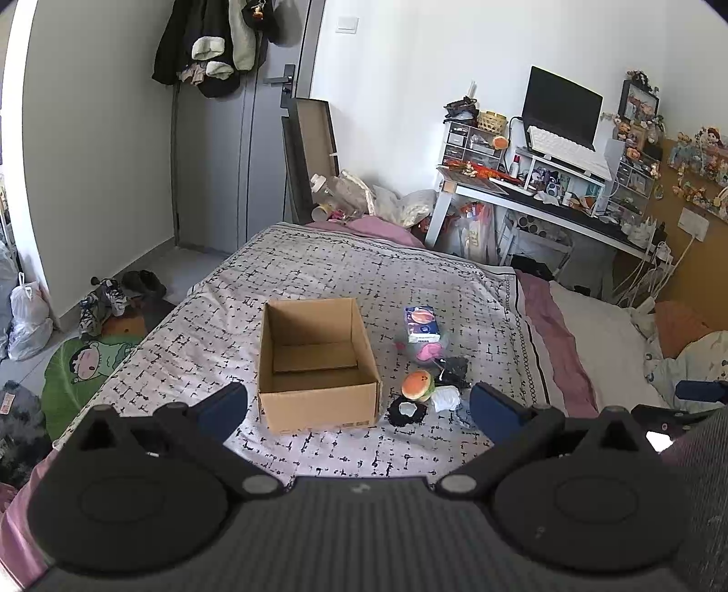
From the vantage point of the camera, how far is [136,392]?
451mm

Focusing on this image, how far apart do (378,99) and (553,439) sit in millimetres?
1505

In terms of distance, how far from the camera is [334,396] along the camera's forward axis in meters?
0.42

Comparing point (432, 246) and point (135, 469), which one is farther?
point (432, 246)

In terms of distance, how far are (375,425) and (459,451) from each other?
0.13 meters

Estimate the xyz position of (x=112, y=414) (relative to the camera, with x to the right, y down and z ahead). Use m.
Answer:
(-0.069, 0.031, 0.072)

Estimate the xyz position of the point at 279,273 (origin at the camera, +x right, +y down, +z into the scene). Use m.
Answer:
(-0.198, -0.077, 0.826)

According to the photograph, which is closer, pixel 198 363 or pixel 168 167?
pixel 198 363

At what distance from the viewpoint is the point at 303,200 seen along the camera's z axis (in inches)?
46.57

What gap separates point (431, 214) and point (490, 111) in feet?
1.81

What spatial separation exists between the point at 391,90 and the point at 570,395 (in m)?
1.31

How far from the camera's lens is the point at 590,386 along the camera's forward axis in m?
0.56

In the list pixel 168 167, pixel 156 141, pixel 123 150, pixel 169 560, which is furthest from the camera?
pixel 168 167

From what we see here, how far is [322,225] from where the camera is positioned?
1126mm

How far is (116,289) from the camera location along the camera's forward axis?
4.101 feet

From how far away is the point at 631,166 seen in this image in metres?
1.01

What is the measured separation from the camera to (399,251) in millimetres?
1000

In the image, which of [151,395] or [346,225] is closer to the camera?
[151,395]

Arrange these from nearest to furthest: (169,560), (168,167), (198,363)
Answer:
(169,560)
(198,363)
(168,167)

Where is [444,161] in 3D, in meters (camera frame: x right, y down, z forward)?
(0.329, -0.549, 1.202)

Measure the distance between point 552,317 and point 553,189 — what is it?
685 millimetres

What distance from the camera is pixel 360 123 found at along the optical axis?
1.34 m

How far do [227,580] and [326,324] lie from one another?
1.887 ft
